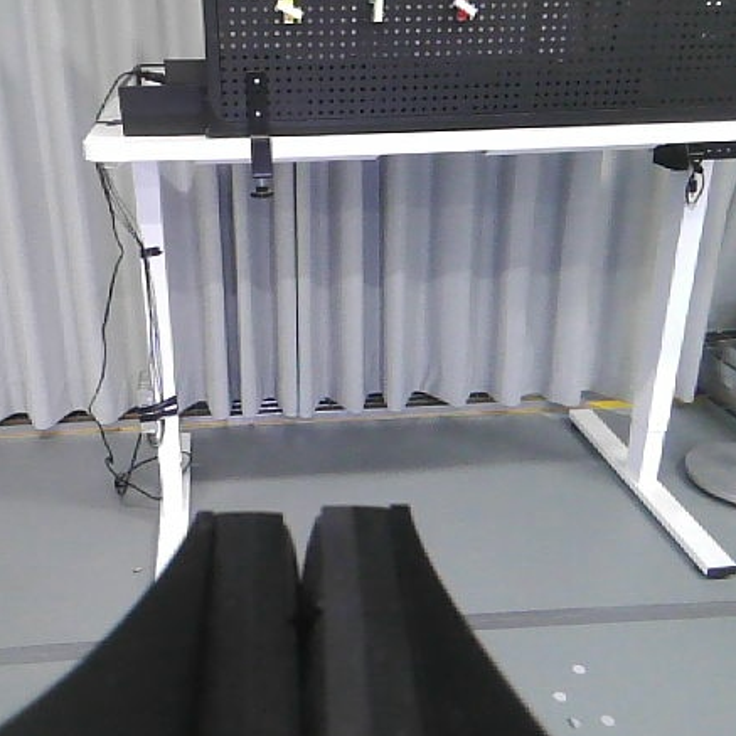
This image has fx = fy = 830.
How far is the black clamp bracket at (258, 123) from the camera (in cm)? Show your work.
True size ≈ 17.9 cm
Endpoints: (255, 71), (263, 197)
Apparent size = √((263 - 255)² + (197 - 71)²) = 126 px
Distance = focal length · true size / apparent size = 830 · 17.9 / 126 = 117.9 cm
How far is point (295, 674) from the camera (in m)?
0.084
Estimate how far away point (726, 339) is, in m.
2.237
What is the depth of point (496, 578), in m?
1.588
